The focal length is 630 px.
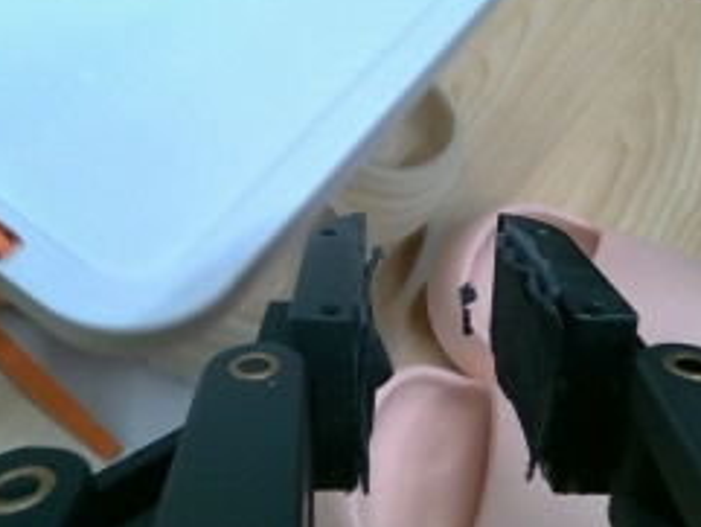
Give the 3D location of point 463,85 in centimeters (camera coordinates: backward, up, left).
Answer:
(-38.6, 10.9, -7.0)

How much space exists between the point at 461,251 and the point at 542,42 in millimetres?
205

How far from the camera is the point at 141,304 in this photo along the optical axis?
10.4cm

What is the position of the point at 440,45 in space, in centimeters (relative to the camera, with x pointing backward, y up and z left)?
(-14.8, 5.2, -2.1)

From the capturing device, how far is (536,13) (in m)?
0.434

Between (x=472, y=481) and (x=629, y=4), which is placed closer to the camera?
(x=472, y=481)

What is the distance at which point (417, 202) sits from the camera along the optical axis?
0.280 metres

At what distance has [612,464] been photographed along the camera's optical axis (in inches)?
3.21

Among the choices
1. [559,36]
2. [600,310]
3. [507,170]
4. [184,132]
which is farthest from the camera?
[559,36]

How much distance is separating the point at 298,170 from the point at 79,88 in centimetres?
4.5

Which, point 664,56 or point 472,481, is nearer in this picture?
point 472,481

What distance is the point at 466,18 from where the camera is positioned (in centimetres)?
15.4

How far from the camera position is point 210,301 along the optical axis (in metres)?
0.107

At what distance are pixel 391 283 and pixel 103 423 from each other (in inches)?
5.60

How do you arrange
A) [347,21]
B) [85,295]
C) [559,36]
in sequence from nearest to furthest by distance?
1. [85,295]
2. [347,21]
3. [559,36]

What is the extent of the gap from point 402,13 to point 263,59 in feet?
0.128

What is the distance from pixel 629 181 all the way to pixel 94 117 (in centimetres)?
33.6

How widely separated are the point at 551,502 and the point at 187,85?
17.2 centimetres

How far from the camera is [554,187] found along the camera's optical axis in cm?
36.2

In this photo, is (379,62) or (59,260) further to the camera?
(379,62)

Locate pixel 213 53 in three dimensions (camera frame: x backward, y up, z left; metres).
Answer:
(-0.135, 0.045, 0.029)

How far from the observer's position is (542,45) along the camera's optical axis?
0.420 metres

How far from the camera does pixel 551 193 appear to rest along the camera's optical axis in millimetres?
358
